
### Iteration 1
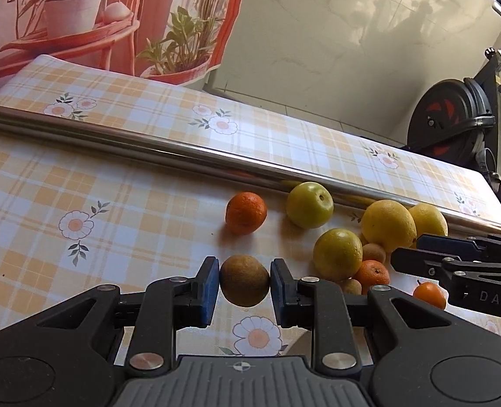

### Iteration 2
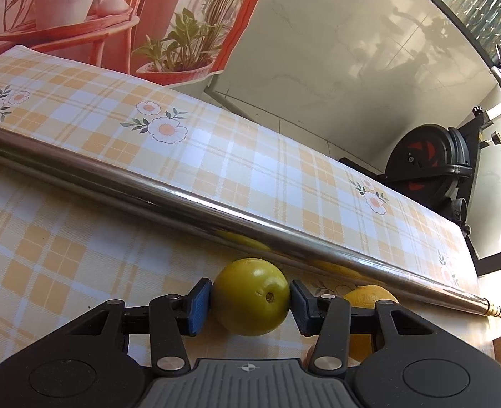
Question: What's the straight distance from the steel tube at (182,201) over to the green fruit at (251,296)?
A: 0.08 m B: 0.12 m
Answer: A

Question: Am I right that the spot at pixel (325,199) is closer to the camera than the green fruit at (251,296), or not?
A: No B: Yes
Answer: A

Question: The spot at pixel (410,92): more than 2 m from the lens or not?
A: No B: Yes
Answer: A

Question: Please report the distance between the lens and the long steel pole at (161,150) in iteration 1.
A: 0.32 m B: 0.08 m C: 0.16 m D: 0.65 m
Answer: A

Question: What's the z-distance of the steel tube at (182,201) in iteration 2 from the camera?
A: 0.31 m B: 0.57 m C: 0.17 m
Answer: C

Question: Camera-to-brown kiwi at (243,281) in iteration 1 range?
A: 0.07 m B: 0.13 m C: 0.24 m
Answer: B

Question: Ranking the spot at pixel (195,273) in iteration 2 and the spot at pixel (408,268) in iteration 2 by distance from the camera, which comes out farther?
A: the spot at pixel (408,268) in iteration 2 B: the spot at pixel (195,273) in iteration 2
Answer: A

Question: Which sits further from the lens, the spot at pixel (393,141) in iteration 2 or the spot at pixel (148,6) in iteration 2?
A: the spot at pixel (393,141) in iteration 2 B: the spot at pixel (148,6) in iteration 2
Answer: A

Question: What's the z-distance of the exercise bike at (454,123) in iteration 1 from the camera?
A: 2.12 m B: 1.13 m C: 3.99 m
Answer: B

